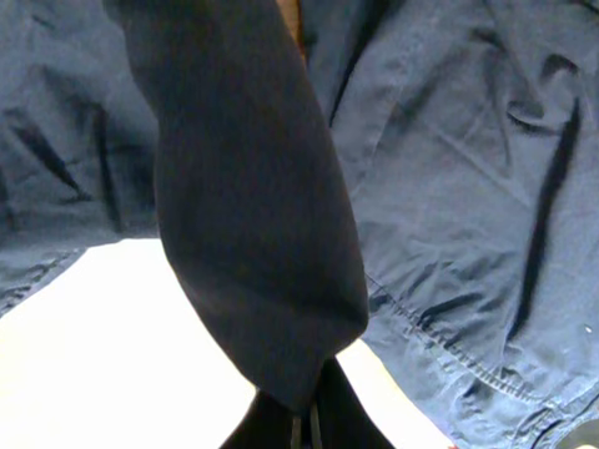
Next, the distance between the stitched hem at (x=454, y=352) and point (x=419, y=94).
about 6.4 inches
Which would the camera see as farther away: point (x=507, y=96) or point (x=451, y=417)?
point (x=451, y=417)
Next: the stitched hem at (x=454, y=352) or point (x=268, y=238), which is closer to the camera?
point (x=268, y=238)
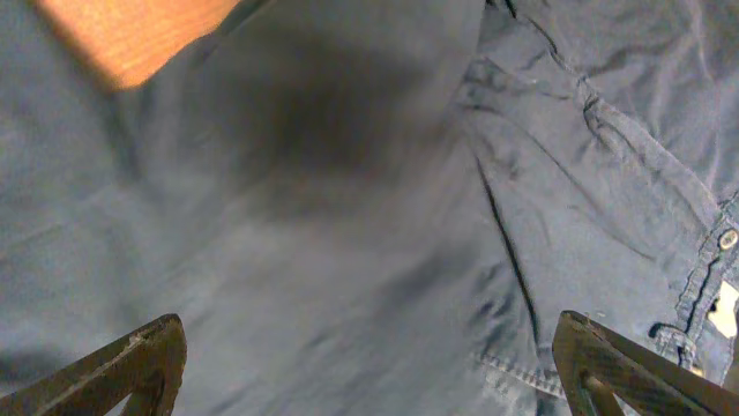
Next, the distance between point (x=261, y=160) and the fabric at (x=381, y=232).
about 4.3 inches
Next: the fabric at (x=381, y=232) or point (x=116, y=381), which is closer to the camera?
point (x=116, y=381)
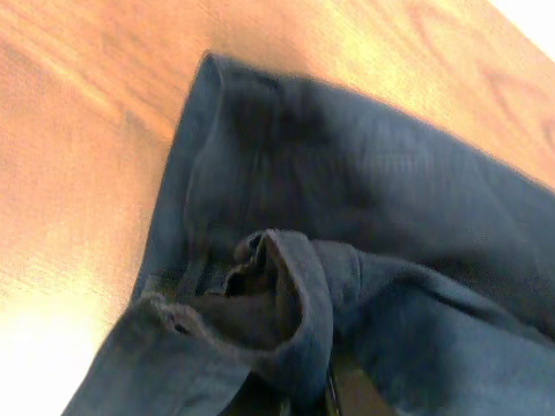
Next, the distance between point (x=518, y=79) and point (x=21, y=104).
about 18.3 inches
Next: point (x=442, y=170) or point (x=7, y=232), which is closer to the camera?
point (x=7, y=232)
